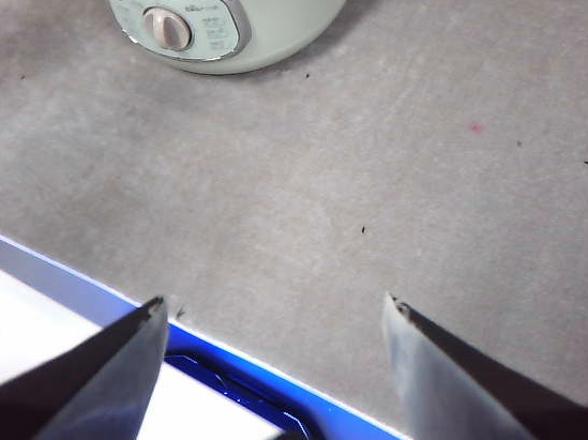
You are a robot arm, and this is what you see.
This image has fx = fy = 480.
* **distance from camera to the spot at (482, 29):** 45cm
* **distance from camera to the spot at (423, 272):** 37cm
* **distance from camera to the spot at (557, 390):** 33cm
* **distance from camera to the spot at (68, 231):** 42cm
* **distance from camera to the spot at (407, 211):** 39cm
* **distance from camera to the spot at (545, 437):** 7cm
